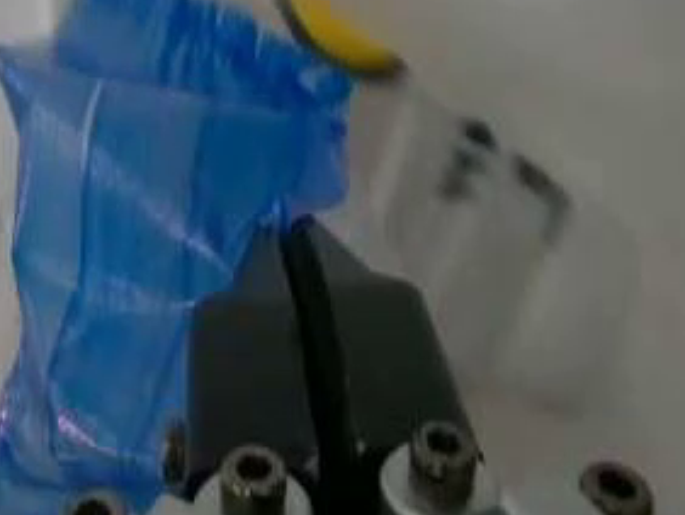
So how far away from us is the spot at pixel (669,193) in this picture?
Approximately 0.497 metres.
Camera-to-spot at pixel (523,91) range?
Approximately 0.475 metres.
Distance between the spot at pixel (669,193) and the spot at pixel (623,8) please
Approximately 0.094 metres.
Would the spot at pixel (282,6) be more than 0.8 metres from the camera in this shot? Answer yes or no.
No.
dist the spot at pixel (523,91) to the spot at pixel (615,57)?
Approximately 0.049 metres.
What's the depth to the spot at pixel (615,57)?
Approximately 0.462 metres.
